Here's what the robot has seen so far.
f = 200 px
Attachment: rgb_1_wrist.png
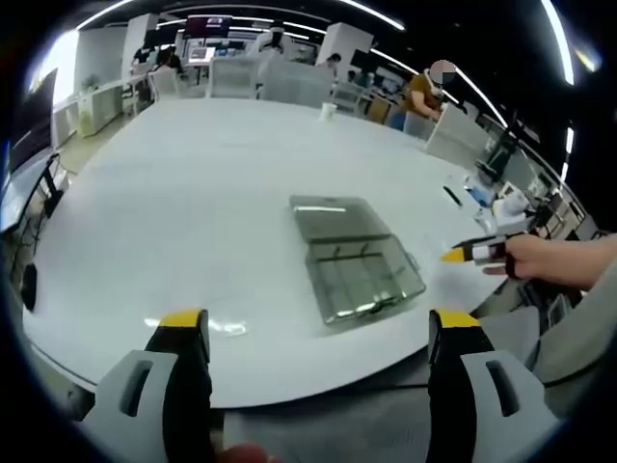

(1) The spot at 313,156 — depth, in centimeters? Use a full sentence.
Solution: The camera is separated from the spot at 313,156 by 57.1 cm.
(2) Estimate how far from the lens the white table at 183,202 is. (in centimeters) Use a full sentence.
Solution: The white table at 183,202 has a depth from the camera of 32.2 cm.
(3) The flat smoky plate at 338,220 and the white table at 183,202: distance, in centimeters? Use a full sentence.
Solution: The white table at 183,202 lies at a distance from the flat smoky plate at 338,220 of about 29.2 cm.
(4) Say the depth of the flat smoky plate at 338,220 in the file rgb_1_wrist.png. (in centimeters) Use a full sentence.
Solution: From where the picture was taken, the flat smoky plate at 338,220 in the file rgb_1_wrist.png is about 36.8 cm away.
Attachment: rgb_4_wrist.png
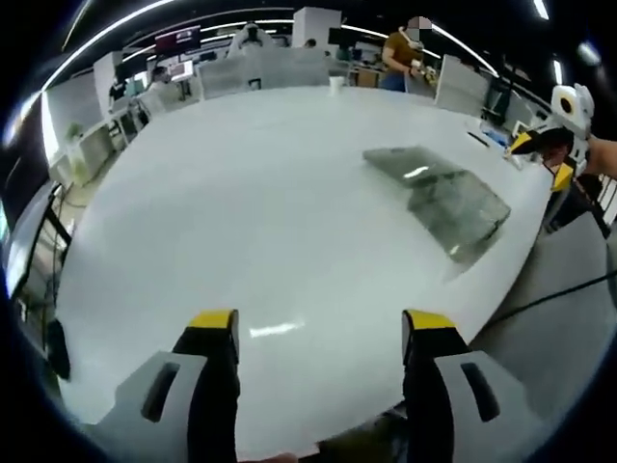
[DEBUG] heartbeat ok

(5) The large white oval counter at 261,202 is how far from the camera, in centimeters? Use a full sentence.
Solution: The distance from the camera to the large white oval counter at 261,202 is 26.8 cm.
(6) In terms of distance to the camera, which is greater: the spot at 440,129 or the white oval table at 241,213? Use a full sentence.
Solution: Of the spot at 440,129 and the white oval table at 241,213, the more remote from the camera is the spot at 440,129.
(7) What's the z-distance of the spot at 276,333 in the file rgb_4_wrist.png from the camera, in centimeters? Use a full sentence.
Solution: The camera's distance to the spot at 276,333 in the file rgb_4_wrist.png comes out to 15.8 cm.
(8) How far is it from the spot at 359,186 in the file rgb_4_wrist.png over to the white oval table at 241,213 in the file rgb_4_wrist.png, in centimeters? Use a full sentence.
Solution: The real-world distance between the spot at 359,186 in the file rgb_4_wrist.png and the white oval table at 241,213 in the file rgb_4_wrist.png is approximately 17.4 cm.
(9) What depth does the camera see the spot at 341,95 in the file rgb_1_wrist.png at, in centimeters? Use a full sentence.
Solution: The depth of the spot at 341,95 in the file rgb_1_wrist.png is 257.4 cm.
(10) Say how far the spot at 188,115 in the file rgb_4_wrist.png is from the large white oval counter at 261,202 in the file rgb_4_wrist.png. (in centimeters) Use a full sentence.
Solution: The spot at 188,115 in the file rgb_4_wrist.png and the large white oval counter at 261,202 in the file rgb_4_wrist.png sit about 71.1 cm from each other.
